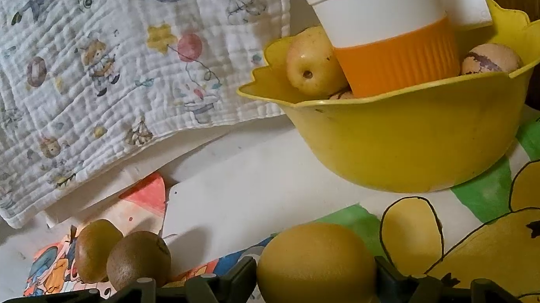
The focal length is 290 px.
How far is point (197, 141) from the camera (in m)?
0.301
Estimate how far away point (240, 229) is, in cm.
23.3
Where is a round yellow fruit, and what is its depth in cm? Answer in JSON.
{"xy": [314, 264], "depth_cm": 11.3}
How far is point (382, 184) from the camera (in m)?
0.179
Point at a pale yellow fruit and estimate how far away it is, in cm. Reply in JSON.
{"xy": [310, 65], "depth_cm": 19.5}
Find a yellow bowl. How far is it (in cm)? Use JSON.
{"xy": [408, 143], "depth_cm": 13.5}
